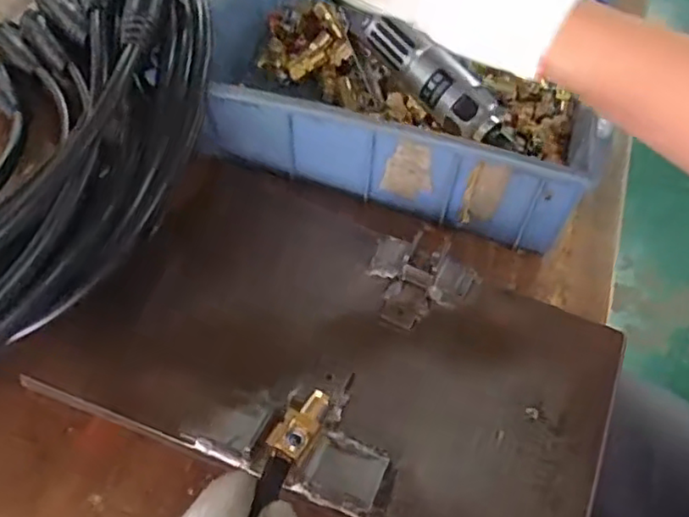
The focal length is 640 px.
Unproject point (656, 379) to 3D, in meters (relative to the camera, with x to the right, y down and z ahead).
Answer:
(0.652, 0.253, 1.275)

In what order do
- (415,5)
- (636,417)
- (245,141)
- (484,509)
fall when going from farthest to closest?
(636,417)
(245,141)
(415,5)
(484,509)

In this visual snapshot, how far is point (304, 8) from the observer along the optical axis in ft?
1.851

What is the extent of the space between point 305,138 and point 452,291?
13.8cm

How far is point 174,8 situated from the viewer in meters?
0.448

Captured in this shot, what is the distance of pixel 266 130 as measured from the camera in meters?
0.431

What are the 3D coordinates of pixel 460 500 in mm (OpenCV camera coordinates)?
(60, 124, 322)

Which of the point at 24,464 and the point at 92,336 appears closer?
the point at 24,464

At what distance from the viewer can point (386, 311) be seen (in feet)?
1.277

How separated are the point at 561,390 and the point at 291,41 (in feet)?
1.198

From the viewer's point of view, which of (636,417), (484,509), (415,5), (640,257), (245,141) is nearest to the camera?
(484,509)

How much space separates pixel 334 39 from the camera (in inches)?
21.05

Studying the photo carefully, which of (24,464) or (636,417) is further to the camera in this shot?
(636,417)

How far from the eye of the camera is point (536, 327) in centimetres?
38.5

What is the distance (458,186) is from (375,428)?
17.3cm

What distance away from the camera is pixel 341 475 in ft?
1.049

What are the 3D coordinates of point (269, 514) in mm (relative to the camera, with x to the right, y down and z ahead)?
(-30, 104, 265)

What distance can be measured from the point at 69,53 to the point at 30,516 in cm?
30.7

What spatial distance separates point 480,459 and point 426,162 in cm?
18.9

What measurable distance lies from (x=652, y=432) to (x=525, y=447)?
225 mm

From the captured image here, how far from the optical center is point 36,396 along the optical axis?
35.7cm

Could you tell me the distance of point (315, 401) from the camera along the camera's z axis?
0.954ft

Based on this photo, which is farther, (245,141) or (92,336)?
(245,141)
